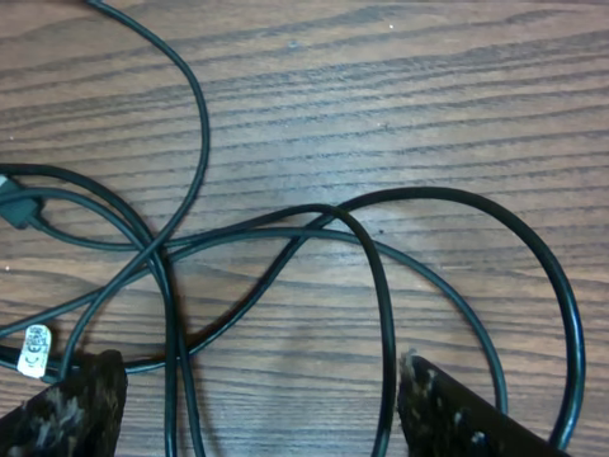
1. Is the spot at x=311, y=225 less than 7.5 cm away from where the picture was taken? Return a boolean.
False
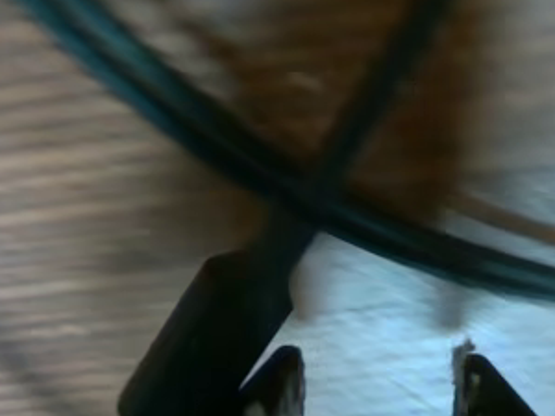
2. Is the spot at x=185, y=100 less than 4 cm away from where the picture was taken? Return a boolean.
False
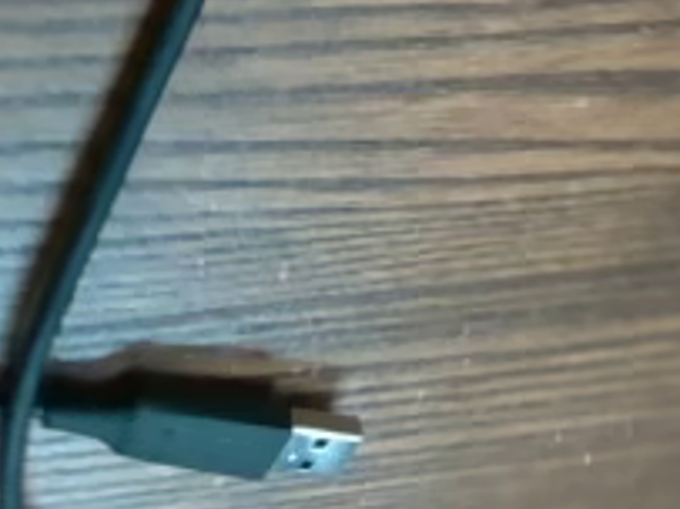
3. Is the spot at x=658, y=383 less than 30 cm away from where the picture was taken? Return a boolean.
True
